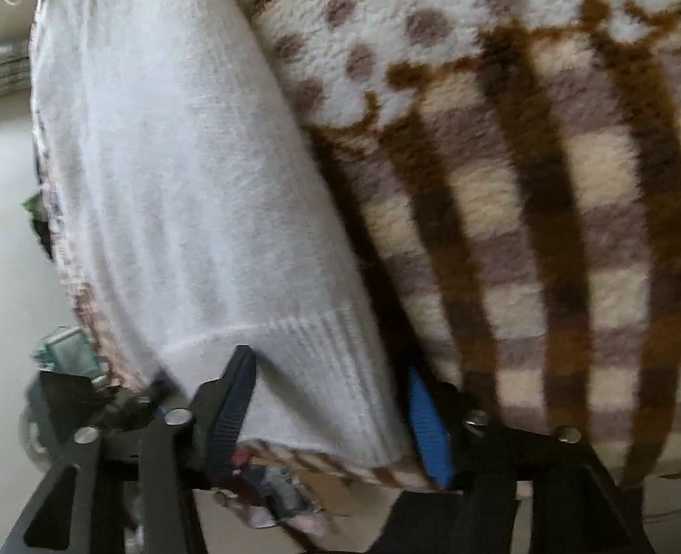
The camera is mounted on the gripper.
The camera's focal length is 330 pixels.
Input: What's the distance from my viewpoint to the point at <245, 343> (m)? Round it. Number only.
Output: 0.11
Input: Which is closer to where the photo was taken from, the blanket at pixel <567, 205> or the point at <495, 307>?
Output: blanket at pixel <567, 205>
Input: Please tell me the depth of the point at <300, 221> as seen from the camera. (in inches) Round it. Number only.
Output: 3
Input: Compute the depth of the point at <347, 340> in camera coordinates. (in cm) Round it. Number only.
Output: 9
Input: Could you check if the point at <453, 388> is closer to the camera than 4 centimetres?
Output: nope
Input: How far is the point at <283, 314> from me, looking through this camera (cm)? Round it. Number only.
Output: 9
